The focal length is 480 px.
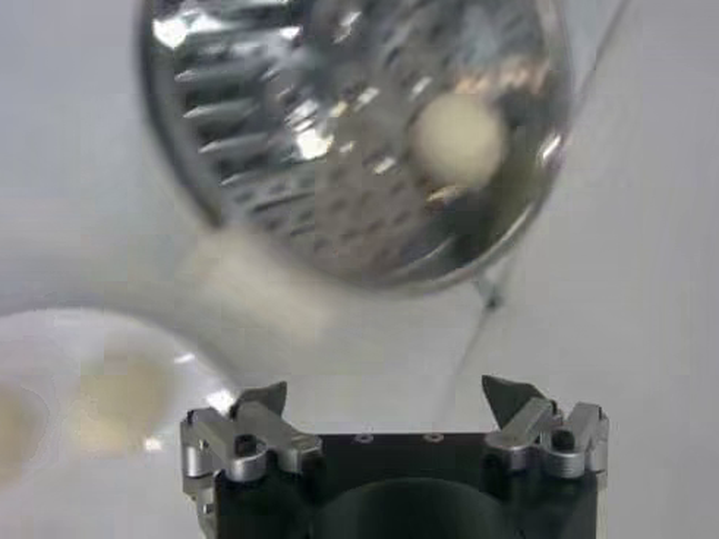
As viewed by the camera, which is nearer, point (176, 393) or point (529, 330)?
point (176, 393)

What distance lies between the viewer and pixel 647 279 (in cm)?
73.3

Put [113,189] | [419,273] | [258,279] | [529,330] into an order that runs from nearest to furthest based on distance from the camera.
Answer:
[419,273] → [113,189] → [258,279] → [529,330]

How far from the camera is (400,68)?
380mm

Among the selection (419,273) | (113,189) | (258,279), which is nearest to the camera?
(419,273)

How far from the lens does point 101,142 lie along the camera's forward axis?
41.9cm

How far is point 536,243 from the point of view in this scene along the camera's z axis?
64.5 cm

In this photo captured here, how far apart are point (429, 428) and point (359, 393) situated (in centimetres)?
10.9

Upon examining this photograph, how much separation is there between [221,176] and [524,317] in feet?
1.53

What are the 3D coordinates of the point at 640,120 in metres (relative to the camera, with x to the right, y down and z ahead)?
(0.404, -0.213, 0.687)

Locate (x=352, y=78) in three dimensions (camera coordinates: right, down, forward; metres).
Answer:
(-0.005, -0.142, 0.362)

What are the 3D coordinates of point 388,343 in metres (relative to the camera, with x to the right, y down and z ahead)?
(0.034, 0.085, 0.553)

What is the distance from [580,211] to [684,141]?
0.24 meters

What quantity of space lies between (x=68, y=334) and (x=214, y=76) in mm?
243

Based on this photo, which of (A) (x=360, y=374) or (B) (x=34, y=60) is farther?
(A) (x=360, y=374)

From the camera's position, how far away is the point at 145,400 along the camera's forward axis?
1.415 feet

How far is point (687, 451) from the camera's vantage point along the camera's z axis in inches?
30.24

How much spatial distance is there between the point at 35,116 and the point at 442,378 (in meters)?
0.49

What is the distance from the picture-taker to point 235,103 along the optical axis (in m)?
0.32

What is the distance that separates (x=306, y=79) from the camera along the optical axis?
34.6cm

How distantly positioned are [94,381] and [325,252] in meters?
0.24

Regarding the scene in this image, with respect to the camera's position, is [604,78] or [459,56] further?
[604,78]

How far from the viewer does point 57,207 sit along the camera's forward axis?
40.6 centimetres
